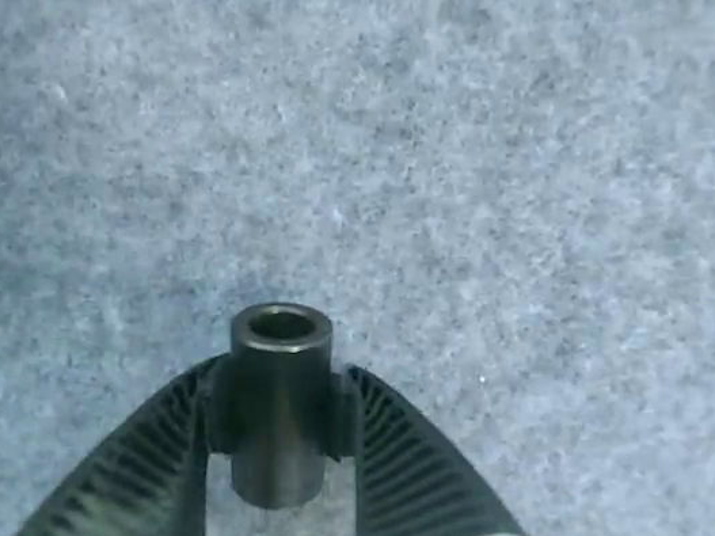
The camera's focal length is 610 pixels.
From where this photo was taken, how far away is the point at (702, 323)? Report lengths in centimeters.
12.6 cm

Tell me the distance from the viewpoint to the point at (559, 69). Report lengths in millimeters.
126 mm

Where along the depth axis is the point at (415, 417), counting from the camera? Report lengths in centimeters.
10.5 cm

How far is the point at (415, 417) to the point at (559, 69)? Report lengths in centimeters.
7.6 cm

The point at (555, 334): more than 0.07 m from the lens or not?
Yep

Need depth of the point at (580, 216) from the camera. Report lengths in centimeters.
12.7 cm

